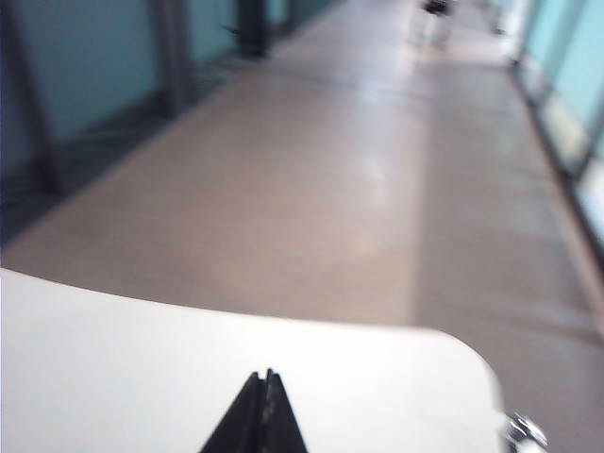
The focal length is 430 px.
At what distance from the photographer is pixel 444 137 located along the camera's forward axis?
2.452 m

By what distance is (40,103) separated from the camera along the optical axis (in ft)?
5.158

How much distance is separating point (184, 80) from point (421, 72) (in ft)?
6.170

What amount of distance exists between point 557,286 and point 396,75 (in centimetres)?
227.2

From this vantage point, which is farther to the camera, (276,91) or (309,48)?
(309,48)

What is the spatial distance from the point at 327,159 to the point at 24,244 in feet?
4.442

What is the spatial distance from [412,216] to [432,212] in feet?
0.324

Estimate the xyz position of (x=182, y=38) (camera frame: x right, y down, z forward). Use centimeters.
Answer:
(-68.4, -102.4, 236.3)

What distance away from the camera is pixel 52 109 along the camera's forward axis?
1662 mm

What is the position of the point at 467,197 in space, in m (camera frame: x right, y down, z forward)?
(0.722, -0.124, 1.939)

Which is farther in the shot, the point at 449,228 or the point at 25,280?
the point at 449,228

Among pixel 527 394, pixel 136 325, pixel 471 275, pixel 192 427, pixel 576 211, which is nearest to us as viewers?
pixel 192 427

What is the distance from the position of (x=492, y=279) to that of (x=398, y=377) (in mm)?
1261

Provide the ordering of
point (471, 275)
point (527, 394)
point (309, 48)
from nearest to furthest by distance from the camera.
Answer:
point (527, 394) → point (471, 275) → point (309, 48)

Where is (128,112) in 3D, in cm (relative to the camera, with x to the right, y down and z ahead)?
(-86.7, -54.5, 209.2)

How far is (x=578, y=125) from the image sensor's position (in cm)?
209.9

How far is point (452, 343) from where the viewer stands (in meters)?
0.407

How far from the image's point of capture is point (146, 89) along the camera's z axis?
2185 millimetres

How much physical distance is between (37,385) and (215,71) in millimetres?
2826

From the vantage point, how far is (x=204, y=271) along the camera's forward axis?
1476mm

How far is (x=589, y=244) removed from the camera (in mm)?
1692

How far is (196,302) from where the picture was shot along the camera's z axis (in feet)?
4.451

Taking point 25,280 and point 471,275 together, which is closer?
point 25,280
